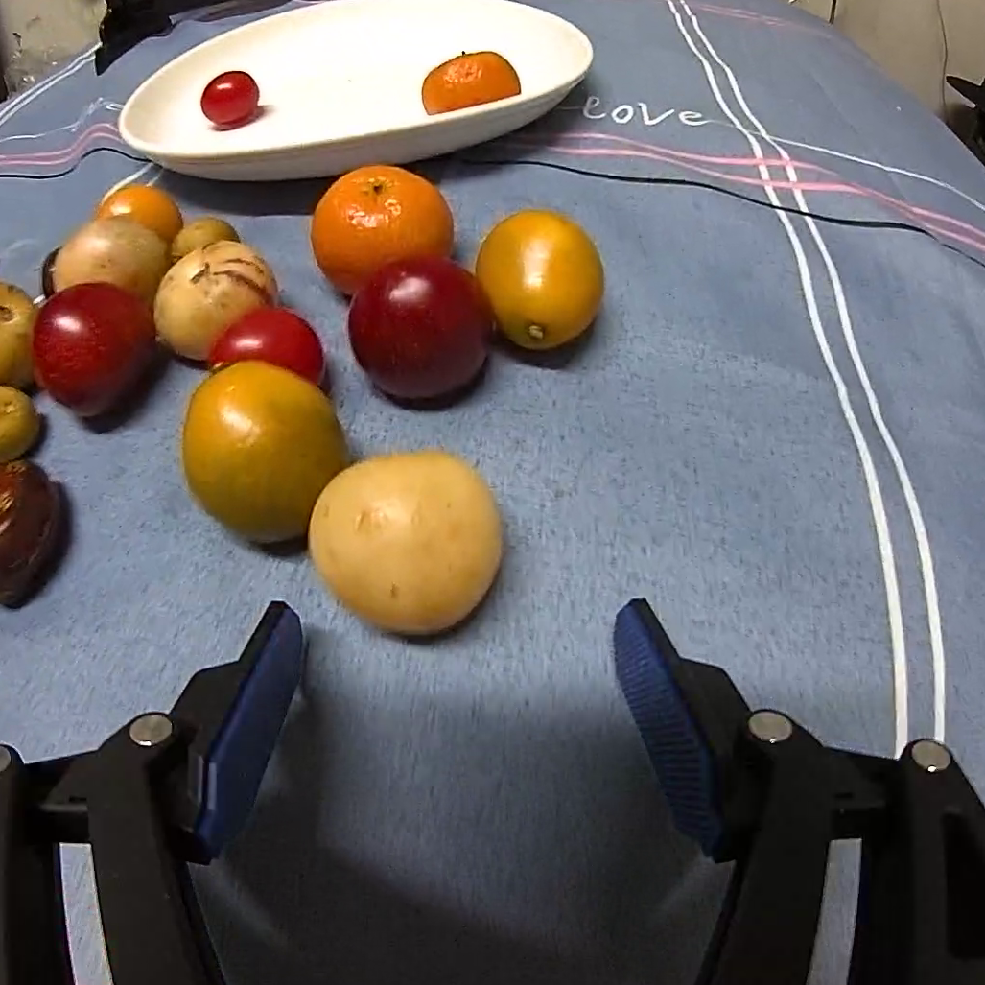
Which side edge of the image does the dark small fruit located at column 3, row 525 manage to be nearer to than the yellow-tan round fruit located at column 403, row 529, right or left? Answer: left
In a copy of this image mirrored left-to-right, is the dark small fruit located at column 3, row 525 to the left or right of the yellow-tan round fruit located at column 403, row 529? Answer: right
When a scanner sweeps this picture from top to bottom, does it reach the dark small fruit located at column 3, row 525 later than the red tomato located at column 232, row 97? Answer: yes
Of the red tomato located at column 232, row 97 and the dark small fruit located at column 3, row 525, is the dark small fruit located at column 3, row 525 the one that isn't nearer the camera? Answer: no
